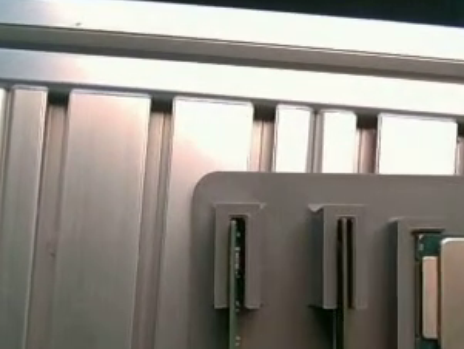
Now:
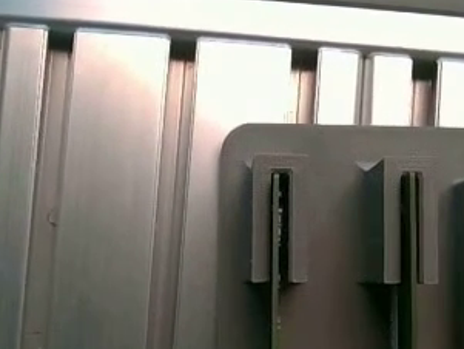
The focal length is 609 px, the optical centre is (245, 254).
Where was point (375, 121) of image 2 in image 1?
[324, 166]
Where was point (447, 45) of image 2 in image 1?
[386, 103]
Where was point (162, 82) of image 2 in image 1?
[144, 134]
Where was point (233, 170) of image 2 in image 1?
[202, 211]
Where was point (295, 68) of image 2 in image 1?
[257, 122]
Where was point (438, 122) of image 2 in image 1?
[378, 168]
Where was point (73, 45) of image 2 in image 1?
[68, 103]
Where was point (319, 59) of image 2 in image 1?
[277, 114]
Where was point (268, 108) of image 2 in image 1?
[234, 155]
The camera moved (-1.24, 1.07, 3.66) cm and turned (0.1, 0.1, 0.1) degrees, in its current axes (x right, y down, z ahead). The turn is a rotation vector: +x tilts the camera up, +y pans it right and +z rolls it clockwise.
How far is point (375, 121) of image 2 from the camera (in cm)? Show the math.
Match in image 1: (324, 166)
Lens distortion: small
Corrected for the turn = (324, 166) rotated by (-0.1, -0.1, -0.1) degrees = (323, 167)
Parallax in x = 323 - 375 = -52 px
Pixels from centre = 323 - 245 = 78 px
Depth = (focal length * move right - pixels from centre * move ahead) / parallax = (609 * (-1.24) - 78 * 3.66) / (-52) = (-755.16 - 285.48) / (-52) = -1040.64 / (-52) = 20.0 cm
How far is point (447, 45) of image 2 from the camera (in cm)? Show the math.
Match in image 1: (386, 103)
Lens distortion: small
Corrected for the turn = (386, 103) rotated by (-0.1, -0.1, -0.1) degrees = (385, 104)
Parallax in x = 385 - 447 = -62 px
Pixels from centre = 385 - 245 = 140 px
Depth = (focal length * move right - pixels from centre * move ahead) / parallax = (609 * (-1.24) - 140 * 3.66) / (-62) = (-755.16 - 512.4) / (-62) = -1267.56 / (-62) = 20.4 cm
